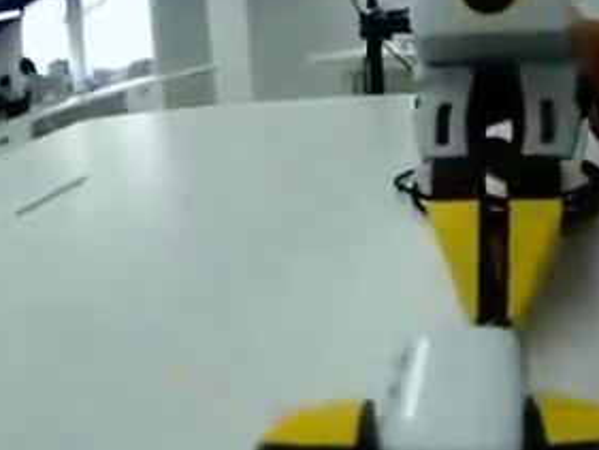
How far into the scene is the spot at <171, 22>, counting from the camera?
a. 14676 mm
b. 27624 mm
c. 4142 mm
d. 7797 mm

c. 4142 mm

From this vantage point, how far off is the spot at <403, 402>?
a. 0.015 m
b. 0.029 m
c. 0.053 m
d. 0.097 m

d. 0.097 m

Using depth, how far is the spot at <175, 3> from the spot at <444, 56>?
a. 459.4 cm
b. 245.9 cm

a. 459.4 cm

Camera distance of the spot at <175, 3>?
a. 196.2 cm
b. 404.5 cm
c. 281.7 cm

b. 404.5 cm

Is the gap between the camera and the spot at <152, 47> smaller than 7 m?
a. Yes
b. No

a. Yes

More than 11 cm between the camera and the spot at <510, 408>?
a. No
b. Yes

a. No

